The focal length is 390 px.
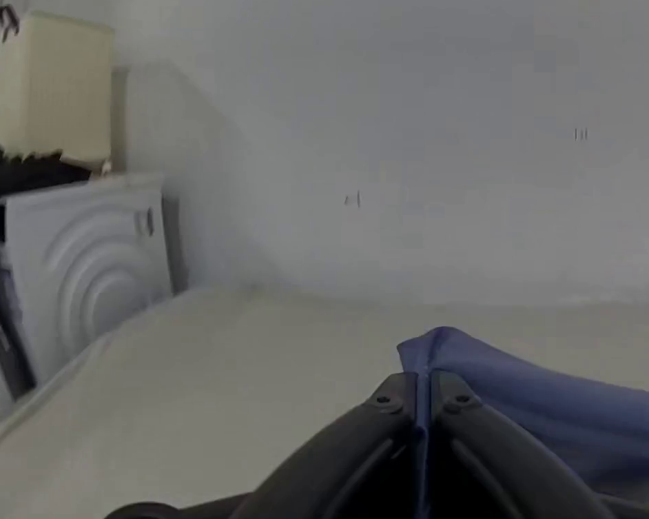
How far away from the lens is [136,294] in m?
1.104

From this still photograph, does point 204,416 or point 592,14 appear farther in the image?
point 592,14

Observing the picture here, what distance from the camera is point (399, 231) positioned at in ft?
3.604

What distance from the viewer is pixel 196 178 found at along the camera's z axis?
128.9cm

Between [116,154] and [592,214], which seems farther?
[116,154]

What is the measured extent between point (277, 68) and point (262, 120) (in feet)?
0.548

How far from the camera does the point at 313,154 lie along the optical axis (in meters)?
1.127

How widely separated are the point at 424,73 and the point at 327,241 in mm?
565

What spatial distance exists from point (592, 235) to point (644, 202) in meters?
0.191

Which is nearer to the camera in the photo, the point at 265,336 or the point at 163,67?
the point at 265,336

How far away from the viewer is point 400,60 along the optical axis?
97.0 cm

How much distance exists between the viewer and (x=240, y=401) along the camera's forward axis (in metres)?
0.623

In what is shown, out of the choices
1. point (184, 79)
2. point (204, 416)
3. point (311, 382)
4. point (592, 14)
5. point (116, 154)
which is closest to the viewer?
point (204, 416)

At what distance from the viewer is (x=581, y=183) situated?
892 mm

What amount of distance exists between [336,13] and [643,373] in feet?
3.893

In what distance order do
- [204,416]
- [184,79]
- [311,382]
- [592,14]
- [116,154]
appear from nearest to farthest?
1. [204,416]
2. [311,382]
3. [592,14]
4. [184,79]
5. [116,154]

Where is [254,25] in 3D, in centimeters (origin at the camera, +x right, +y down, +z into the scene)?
(-25.7, -71.4, 108.6)

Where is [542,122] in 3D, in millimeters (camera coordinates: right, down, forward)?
(576, -366, 886)

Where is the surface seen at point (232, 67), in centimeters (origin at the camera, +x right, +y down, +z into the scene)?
(-32.1, -59.4, 114.5)

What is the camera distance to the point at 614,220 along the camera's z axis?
88.3 centimetres

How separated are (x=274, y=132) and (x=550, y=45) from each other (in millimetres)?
846

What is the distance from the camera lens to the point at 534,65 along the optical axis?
85.0 centimetres

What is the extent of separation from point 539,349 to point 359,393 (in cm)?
37.2
